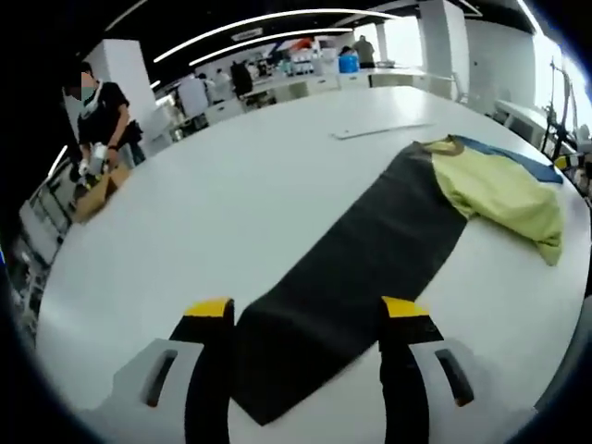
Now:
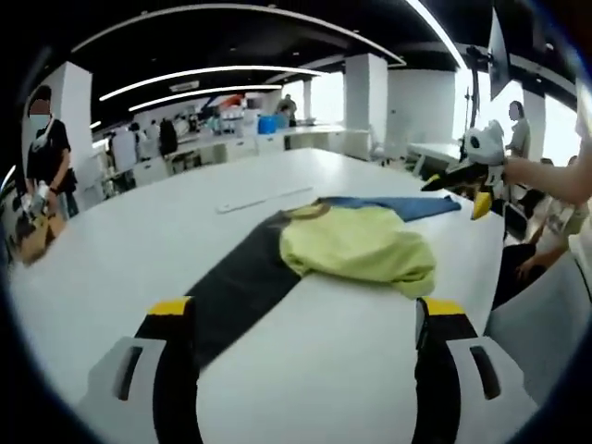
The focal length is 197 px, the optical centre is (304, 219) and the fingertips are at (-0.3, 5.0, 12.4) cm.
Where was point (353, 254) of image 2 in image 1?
[515, 204]
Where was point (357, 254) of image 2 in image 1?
[518, 205]
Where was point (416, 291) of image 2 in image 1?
[552, 258]
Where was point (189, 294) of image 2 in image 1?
[330, 234]
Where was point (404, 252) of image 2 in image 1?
[549, 214]
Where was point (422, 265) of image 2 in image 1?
[559, 231]
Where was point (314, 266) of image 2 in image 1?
[481, 211]
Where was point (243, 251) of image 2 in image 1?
[391, 182]
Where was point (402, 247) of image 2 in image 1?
[549, 208]
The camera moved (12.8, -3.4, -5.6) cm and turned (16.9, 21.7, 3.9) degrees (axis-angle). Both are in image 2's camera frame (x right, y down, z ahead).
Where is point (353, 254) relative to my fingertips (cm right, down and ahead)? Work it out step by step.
Same point in image 1: (515, 204)
Lens distortion: too large to triangulate
Depth by eye ~ 28.5 cm
Right of the camera ~ 7.4 cm
Down from the camera ~ 5.2 cm
Offset = (right, down, depth) - fingertips = (7.4, 5.2, 28.5) - (-0.3, 5.0, 12.4) = (7.7, 0.2, 16.1) cm
Would closing now pinch that exact spot? no
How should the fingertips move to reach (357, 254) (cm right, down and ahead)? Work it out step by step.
Same point in image 1: (518, 205)
Lens distortion: too large to triangulate
Depth by eye ~ 28.2 cm
Right of the camera ~ 7.9 cm
Down from the camera ~ 5.3 cm
Offset = (right, down, depth) - fingertips = (7.9, 5.3, 28.2) - (-0.3, 5.0, 12.4) = (8.2, 0.3, 15.8) cm
Would closing now pinch that exact spot? no
